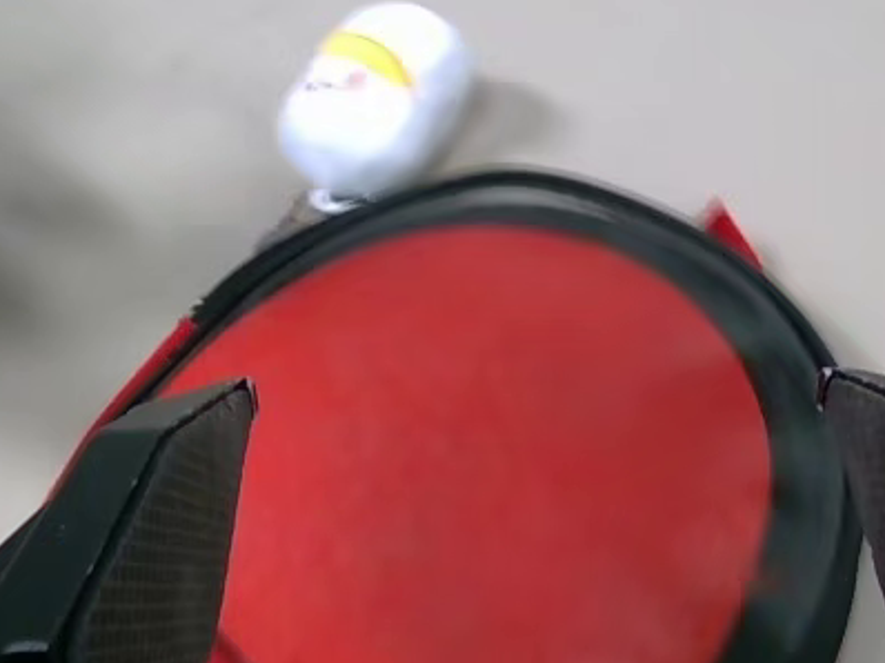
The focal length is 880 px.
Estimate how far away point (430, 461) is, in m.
0.211
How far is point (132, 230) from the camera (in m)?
0.288
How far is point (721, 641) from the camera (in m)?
0.174
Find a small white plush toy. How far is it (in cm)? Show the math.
Location: (379, 99)
Endpoints: (309, 200), (438, 16)
Size in the image = √((438 − 309)² + (200 − 16)²) = 225 px
Physical size ≈ 7.4 cm
Distance from the camera = focal length × physical size / size in the image = 880 × 7.4 / 225 = 28.9 cm
